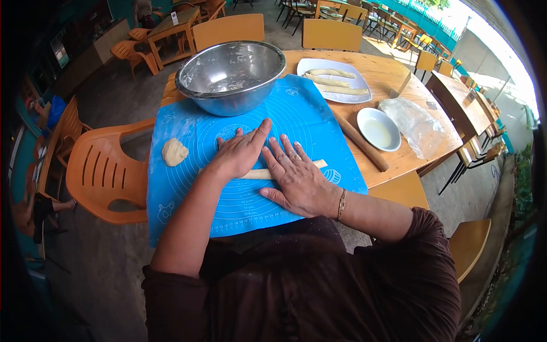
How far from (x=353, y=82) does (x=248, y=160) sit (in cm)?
45.8

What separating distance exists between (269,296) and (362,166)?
327 millimetres

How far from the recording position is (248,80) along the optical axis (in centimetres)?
47.8

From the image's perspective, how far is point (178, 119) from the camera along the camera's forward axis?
0.40 metres

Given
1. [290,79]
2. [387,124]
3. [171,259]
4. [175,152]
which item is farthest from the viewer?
[290,79]

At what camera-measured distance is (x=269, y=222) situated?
31.1cm

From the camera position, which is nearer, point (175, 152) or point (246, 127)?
point (175, 152)

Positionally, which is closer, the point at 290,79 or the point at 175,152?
the point at 175,152

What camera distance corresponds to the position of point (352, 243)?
3.065 ft

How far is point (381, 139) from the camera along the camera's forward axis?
370 mm

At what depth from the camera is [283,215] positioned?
0.32 m

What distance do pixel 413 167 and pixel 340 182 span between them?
0.25m

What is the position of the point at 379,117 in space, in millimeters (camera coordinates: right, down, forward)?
(275, -135, 395)

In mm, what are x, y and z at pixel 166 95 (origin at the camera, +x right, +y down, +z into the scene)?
(-358, -233, 452)

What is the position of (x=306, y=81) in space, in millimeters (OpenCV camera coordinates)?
(80, -233, 428)

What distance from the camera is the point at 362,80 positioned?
485mm

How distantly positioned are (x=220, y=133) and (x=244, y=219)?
0.680 feet

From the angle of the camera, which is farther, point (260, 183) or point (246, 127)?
point (246, 127)

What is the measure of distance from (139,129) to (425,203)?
1.92 metres

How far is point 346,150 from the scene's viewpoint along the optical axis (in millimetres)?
383

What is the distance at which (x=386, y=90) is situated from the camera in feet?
1.65

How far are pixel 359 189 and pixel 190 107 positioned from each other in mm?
476

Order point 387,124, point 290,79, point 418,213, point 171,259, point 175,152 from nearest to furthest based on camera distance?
point 171,259
point 418,213
point 175,152
point 387,124
point 290,79
